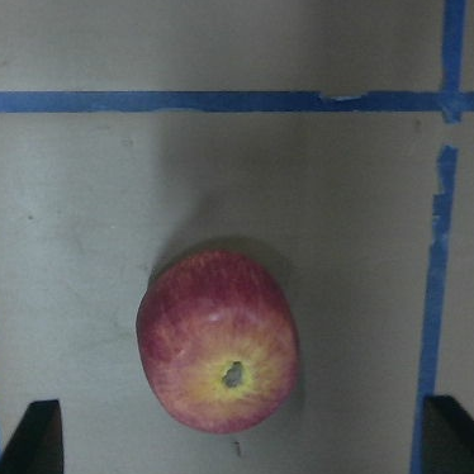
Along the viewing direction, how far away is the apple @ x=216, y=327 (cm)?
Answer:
~24.5 cm.
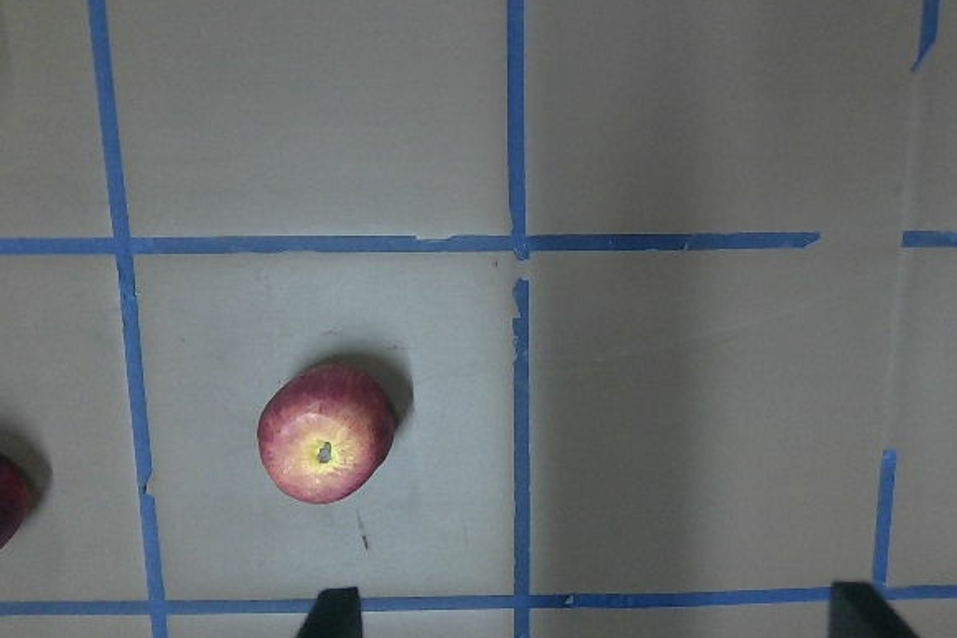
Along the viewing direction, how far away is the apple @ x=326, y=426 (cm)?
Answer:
~42.1 cm.
